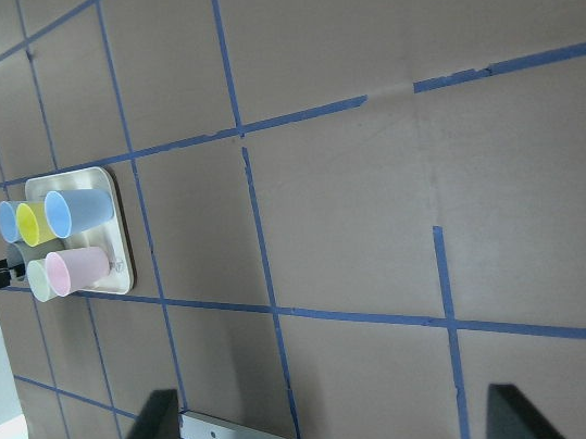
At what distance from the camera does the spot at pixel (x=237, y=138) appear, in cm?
Depth: 64.2 centimeters.
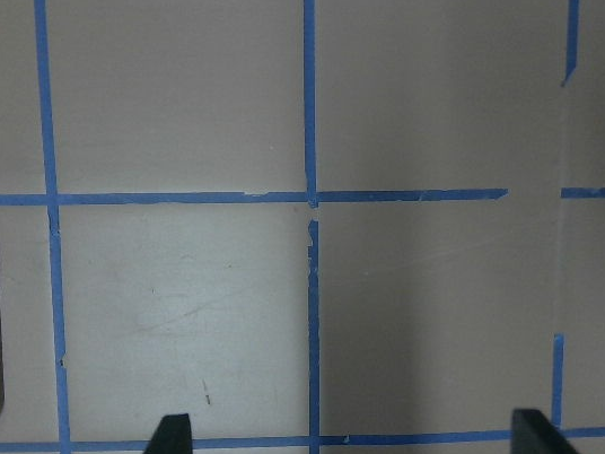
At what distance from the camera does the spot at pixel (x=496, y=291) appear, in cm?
Depth: 50.5 centimeters.
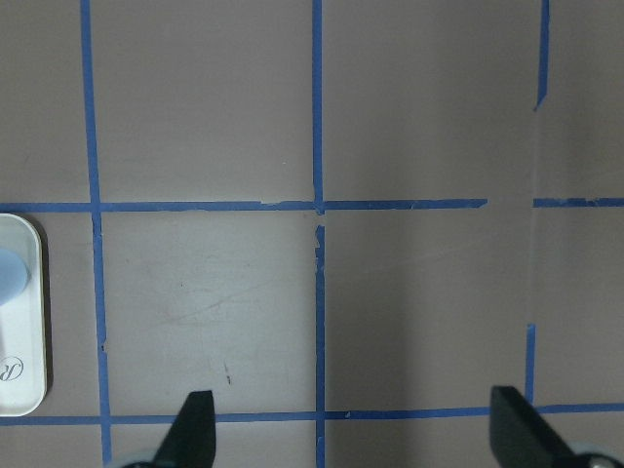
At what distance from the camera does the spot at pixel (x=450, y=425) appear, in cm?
Depth: 52.4 centimeters.
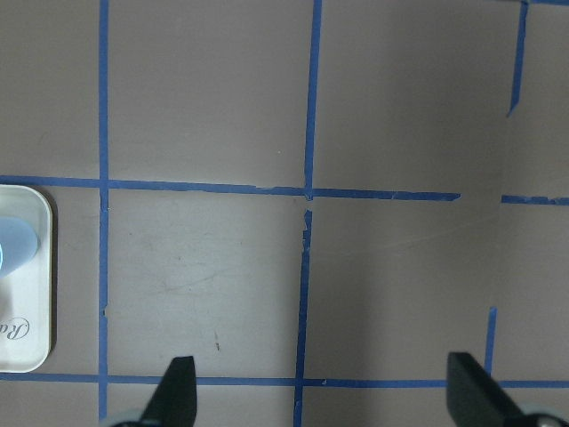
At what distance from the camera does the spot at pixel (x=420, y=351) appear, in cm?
Depth: 52.4 centimeters.
